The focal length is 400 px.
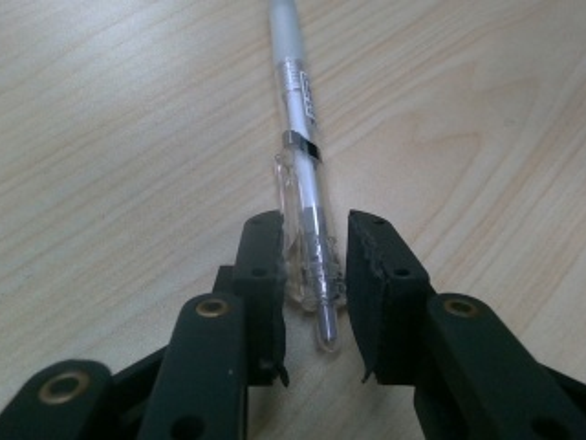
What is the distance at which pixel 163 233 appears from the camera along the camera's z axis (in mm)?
119

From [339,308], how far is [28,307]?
0.085m

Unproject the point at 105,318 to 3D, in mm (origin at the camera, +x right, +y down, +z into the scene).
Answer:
(-51, 27, 106)

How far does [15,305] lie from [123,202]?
0.041 metres

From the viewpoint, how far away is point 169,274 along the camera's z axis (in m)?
0.113

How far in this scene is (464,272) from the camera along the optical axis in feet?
0.394

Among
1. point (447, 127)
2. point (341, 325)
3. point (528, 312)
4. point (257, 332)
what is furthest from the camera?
point (447, 127)

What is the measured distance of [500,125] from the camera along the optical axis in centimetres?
14.8

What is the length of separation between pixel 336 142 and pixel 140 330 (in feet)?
0.284

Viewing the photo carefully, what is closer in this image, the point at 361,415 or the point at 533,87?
the point at 361,415

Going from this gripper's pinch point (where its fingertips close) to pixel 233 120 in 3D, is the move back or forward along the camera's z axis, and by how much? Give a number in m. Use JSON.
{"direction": "forward", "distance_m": 0.026}

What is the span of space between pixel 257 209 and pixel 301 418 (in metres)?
0.060

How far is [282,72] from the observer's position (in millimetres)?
142

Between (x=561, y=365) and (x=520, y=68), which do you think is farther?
(x=520, y=68)

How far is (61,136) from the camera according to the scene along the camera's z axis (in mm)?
132

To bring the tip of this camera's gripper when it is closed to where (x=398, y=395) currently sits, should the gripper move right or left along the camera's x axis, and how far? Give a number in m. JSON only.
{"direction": "right", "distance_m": 0.022}

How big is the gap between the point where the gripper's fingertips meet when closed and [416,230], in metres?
0.036

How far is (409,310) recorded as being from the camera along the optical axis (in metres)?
0.074

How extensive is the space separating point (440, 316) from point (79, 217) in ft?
0.345

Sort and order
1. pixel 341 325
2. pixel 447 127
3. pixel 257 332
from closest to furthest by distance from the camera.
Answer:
pixel 257 332
pixel 341 325
pixel 447 127

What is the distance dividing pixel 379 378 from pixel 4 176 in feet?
0.416

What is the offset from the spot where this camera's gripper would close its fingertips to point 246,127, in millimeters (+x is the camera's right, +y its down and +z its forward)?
(-21, -40, 25)

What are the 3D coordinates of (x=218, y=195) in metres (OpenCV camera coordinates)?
(-0.024, -0.008, 0.126)

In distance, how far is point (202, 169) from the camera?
5.11 inches

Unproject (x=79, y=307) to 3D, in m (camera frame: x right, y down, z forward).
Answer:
(-0.059, 0.024, 0.107)

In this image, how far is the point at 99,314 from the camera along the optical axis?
0.106 meters

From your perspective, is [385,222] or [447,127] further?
[447,127]
